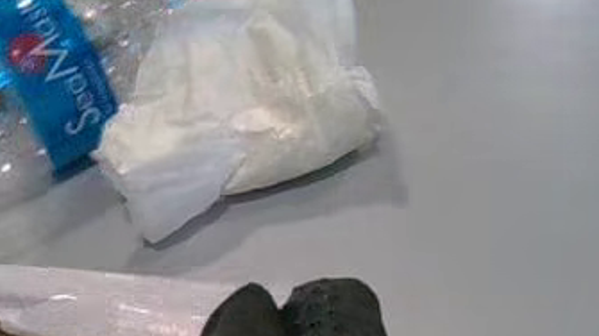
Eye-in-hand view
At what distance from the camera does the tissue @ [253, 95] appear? 16.3 cm
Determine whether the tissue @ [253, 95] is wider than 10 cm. nope
